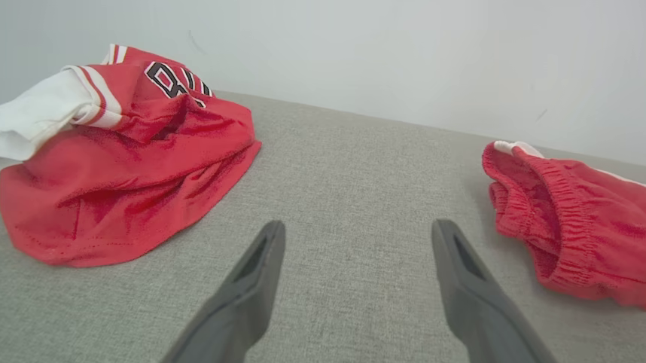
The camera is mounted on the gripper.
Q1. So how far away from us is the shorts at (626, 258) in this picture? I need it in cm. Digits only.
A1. 20.2

